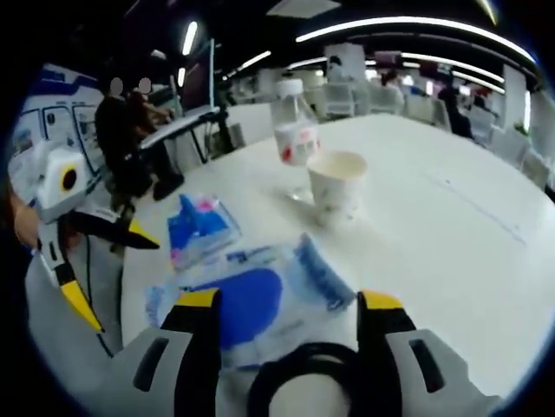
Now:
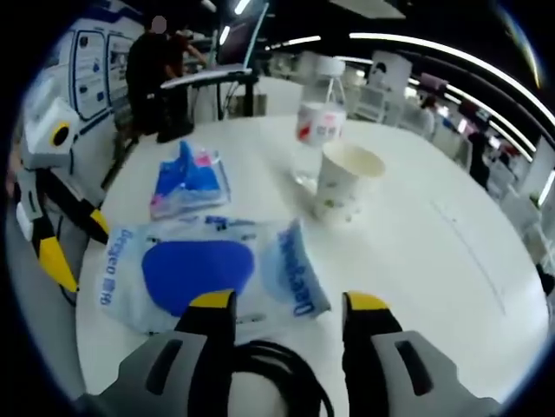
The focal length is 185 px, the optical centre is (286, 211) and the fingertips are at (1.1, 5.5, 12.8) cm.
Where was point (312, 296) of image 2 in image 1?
[338, 292]
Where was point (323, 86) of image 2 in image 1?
[289, 105]
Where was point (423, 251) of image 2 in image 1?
[427, 220]
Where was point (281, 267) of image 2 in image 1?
[305, 276]
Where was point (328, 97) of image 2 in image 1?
[297, 116]
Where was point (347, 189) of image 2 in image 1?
[339, 193]
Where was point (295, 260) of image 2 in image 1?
[315, 267]
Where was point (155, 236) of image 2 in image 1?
[186, 285]
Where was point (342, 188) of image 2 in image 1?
[335, 193]
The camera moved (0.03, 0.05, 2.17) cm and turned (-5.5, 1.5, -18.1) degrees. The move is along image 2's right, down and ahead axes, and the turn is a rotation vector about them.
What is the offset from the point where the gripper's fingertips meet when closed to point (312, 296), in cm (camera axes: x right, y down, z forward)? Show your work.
Same point in image 1: (338, 292)
Lens distortion: too large to triangulate
Estimated depth ≈ 11.9 cm
Right of the camera ≈ 1.9 cm
Down from the camera ≈ 6.0 cm
Offset = (right, down, depth) - fingertips = (1.9, 6.0, 11.9) - (1.1, 5.5, 12.8) = (0.8, 0.5, -0.9) cm
Between the fingers? yes
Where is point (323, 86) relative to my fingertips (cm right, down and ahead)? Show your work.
Same point in image 1: (289, 105)
Lens distortion: too large to triangulate
Estimated depth ≈ 17.3 cm
Right of the camera ≈ 4.3 cm
Down from the camera ≈ -14.4 cm
Offset = (right, down, depth) - fingertips = (4.3, -14.4, 17.3) - (1.1, 5.5, 12.8) = (3.2, -19.9, 4.5) cm
Between the fingers? no
